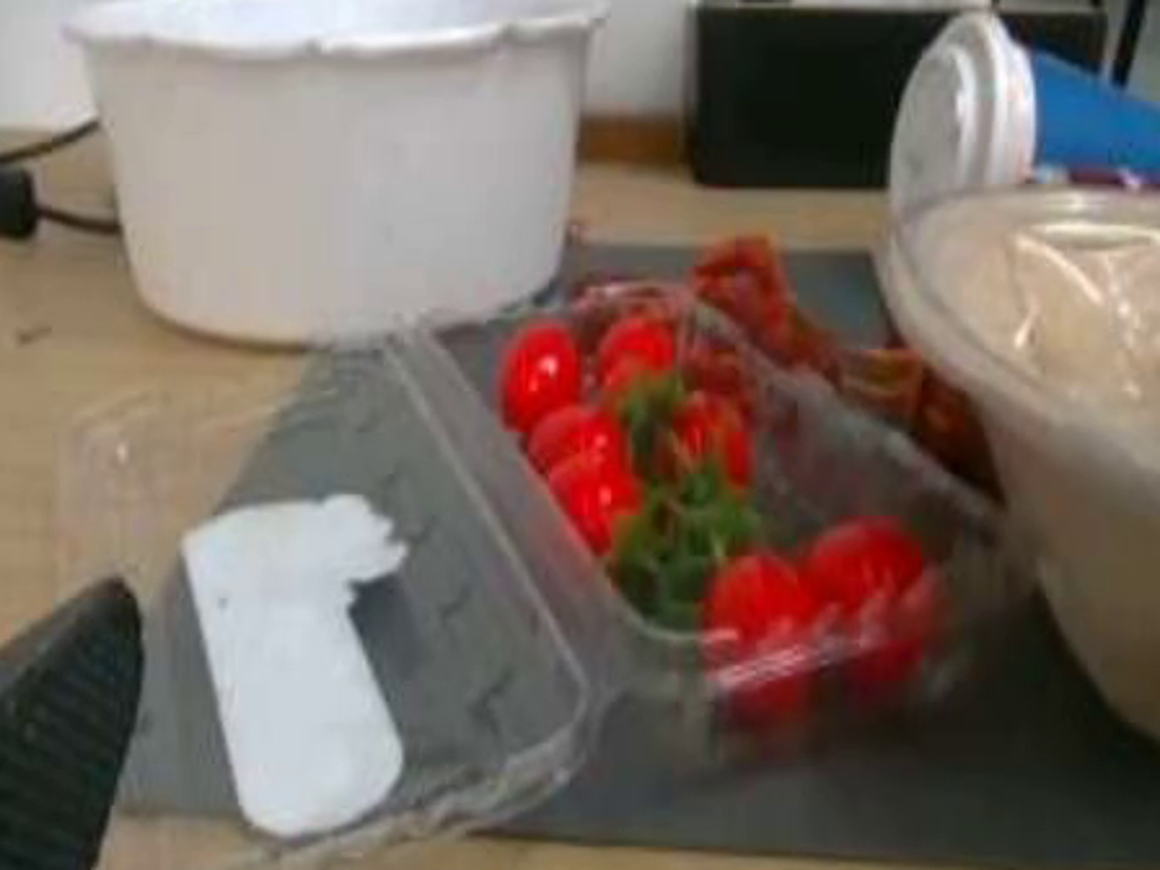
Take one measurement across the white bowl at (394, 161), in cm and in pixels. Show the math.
Physical size ~ 18.6 cm
Opposite edges: (110, 161), (576, 161)
Size in pixels = 576 - 110 = 466 px
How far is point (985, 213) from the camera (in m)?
0.369
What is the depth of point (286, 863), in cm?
22.7
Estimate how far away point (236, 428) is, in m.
0.403
